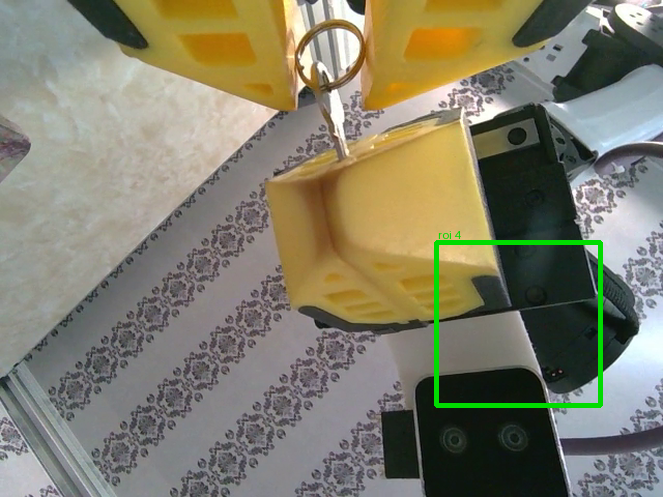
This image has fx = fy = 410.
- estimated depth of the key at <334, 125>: 9 centimetres.
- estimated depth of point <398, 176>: 8 centimetres.
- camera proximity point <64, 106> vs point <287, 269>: Point <287, 269>.
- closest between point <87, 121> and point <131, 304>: Point <87, 121>.
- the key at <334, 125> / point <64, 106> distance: 43 centimetres.
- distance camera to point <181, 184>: 63 centimetres.
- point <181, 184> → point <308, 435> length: 43 centimetres.
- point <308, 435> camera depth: 62 centimetres.
